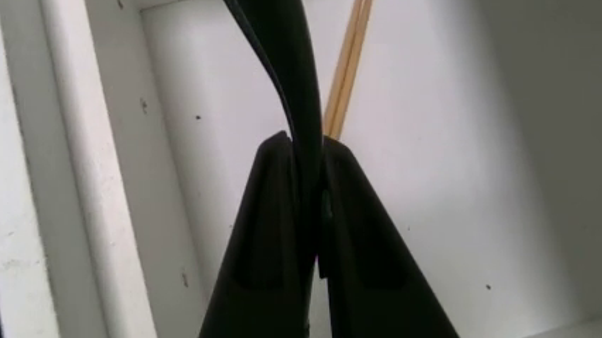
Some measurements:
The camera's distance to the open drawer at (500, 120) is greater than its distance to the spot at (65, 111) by 5.0 inches.
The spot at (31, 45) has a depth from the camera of 6.5 inches.
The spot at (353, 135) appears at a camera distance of 11.9 inches.
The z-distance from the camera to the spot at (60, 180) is 6.3 inches.
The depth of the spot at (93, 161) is 6.8 inches.
